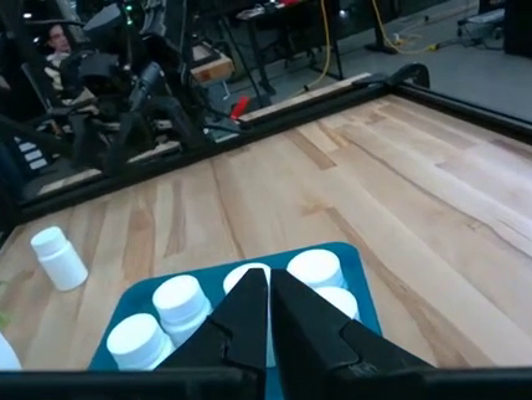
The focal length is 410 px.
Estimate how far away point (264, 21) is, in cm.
435.1
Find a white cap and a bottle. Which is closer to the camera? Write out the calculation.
White cap: pixel (138, 342), depth ≈ 26.0 cm
Bottle: pixel (58, 259), depth ≈ 46.4 cm
Depths: 26.0 < 46.4
Closer: white cap
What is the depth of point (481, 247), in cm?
33.9
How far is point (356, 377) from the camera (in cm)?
5.6
